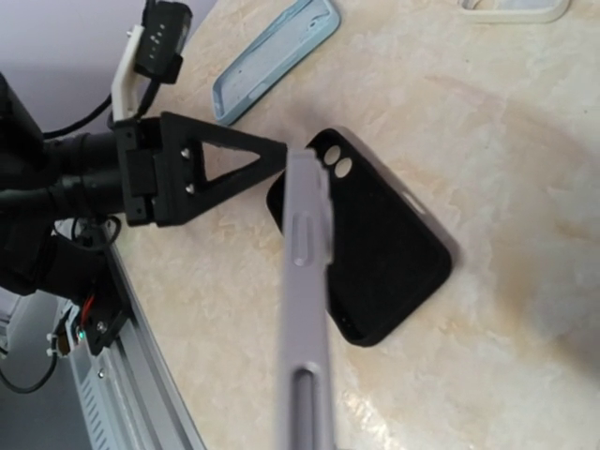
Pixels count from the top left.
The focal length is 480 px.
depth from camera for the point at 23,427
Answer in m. about 0.527m
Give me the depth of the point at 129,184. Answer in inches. about 10.7in
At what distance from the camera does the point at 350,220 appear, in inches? about 12.0in
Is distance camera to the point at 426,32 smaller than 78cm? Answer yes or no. yes
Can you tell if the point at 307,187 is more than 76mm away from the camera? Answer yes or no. yes
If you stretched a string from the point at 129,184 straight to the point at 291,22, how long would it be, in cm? about 26.1cm
